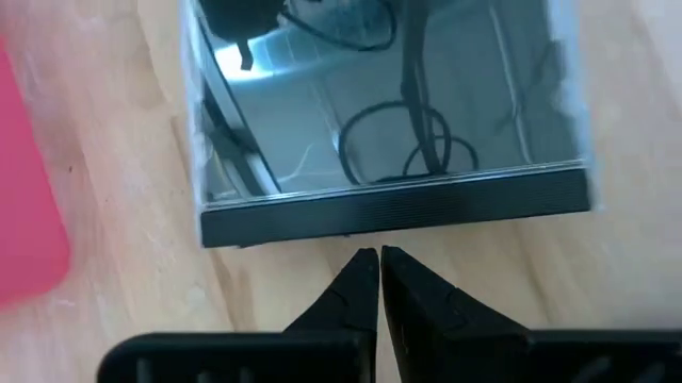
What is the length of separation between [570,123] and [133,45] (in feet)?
0.577

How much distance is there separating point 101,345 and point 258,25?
15.2 cm

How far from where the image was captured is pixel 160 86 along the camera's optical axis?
0.151 meters

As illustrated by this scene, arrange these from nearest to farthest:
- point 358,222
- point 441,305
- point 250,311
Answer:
point 441,305, point 358,222, point 250,311

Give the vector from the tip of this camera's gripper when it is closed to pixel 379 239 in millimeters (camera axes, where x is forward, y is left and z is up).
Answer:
(22, -4, 2)

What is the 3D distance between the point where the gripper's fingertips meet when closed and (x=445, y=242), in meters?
0.033

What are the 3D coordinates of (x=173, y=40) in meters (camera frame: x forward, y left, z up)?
(0.150, 0.075, 0.068)

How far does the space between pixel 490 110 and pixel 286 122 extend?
0.064 m

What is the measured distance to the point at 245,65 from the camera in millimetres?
114

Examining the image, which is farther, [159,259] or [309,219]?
[159,259]

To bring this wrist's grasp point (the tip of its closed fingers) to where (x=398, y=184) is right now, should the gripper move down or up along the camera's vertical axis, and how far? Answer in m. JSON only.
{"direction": "up", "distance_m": 0.022}

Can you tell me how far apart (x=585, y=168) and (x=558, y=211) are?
0.58 inches

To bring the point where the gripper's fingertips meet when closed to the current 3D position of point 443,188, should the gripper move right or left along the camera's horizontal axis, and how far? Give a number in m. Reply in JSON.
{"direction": "right", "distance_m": 0.020}

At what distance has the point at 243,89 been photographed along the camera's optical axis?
114 mm

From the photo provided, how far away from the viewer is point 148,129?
0.151 meters

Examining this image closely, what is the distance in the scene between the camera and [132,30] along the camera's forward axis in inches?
6.06

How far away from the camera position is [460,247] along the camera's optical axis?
127 millimetres

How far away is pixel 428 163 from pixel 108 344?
158 millimetres

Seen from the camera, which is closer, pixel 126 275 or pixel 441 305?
pixel 441 305

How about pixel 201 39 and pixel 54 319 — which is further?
pixel 54 319

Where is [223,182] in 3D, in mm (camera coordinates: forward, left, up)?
(112, 39, 4)

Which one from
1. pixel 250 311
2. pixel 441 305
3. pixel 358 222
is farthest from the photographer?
pixel 250 311

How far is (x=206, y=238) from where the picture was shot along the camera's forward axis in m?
0.109

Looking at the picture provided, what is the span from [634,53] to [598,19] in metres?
0.017

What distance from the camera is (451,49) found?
0.106 m

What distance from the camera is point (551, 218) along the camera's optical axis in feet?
0.398

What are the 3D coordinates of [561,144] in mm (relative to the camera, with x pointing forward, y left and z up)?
(100, -63, 15)
